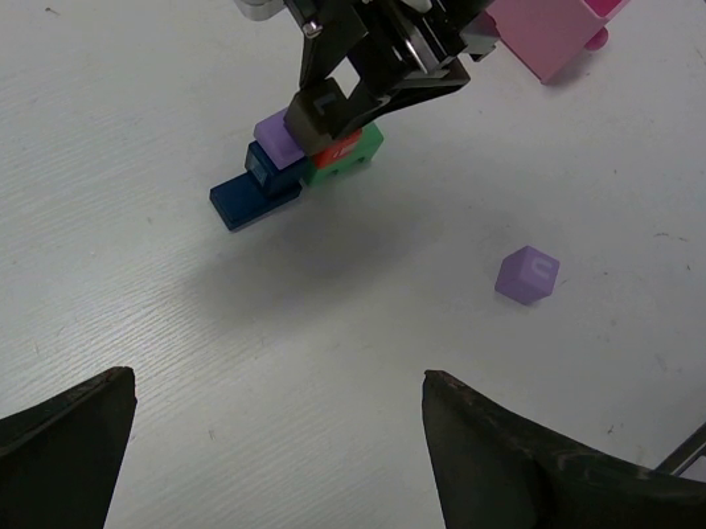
- If this photo were rotated 90 degrees clockwise, would the green block seen at 370,142 be above or below the lilac block seen at 529,271?
- Above.
- To grab the blue block seen at 238,199 from the side while staying clear of the green block seen at 370,142, approach from its left or right side, camera's view?
- Left.
- If a zoomed-in crop is centered on the lilac block seen at 529,271 and I want it on the blue block seen at 238,199 instead, which way do I slide the crop, left or right?
- Left.
